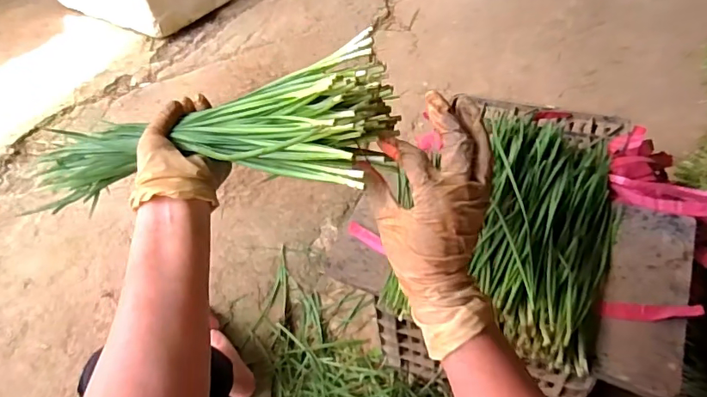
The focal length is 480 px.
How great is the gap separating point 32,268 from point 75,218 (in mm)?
134

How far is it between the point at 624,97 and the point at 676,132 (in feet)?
0.580

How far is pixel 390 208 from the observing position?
13.78 inches

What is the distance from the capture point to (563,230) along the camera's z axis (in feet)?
2.053

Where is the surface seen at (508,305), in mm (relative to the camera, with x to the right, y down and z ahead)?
(172, 118, 535)

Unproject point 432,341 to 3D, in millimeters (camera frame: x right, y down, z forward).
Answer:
(56, 102, 345)

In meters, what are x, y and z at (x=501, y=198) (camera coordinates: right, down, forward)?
(0.193, -0.001, 0.634)

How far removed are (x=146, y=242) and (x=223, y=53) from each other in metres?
1.255

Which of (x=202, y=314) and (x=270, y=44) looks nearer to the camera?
(x=202, y=314)

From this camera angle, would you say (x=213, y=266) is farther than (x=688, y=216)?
Yes

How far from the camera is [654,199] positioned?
2.241 ft

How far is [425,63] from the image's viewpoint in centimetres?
141.9

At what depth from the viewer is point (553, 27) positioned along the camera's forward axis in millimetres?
1500

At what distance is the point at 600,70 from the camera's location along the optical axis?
1.345 meters

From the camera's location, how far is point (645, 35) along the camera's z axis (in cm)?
139.9

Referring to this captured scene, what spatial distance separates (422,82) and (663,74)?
2.057 ft

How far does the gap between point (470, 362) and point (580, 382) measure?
42.1 centimetres

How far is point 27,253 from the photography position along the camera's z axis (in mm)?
1037

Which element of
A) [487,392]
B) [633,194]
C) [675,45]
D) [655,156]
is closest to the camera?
[487,392]

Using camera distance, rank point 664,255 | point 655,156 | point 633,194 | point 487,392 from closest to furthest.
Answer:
point 487,392
point 664,255
point 633,194
point 655,156

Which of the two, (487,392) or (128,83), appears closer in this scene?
(487,392)

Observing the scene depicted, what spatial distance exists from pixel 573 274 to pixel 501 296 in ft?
0.370

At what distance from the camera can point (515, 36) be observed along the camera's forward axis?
148.4 centimetres
